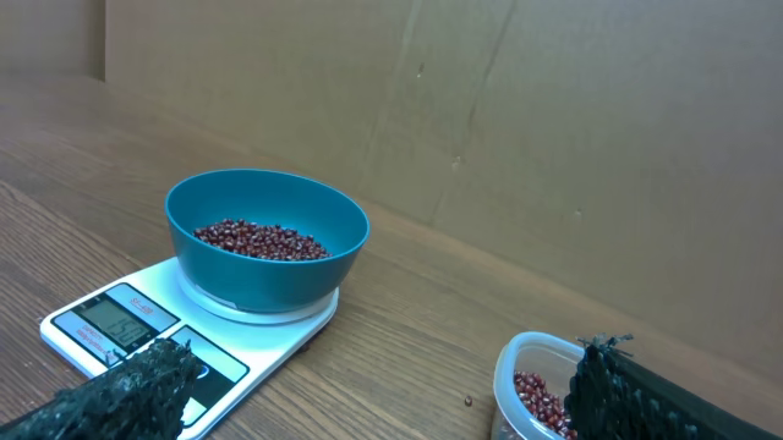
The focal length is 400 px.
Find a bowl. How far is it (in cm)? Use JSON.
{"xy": [262, 196], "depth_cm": 41.0}
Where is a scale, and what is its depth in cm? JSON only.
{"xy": [151, 306], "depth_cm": 31.4}
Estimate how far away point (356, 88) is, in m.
0.658
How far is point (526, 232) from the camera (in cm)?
60.7
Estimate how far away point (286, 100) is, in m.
0.717
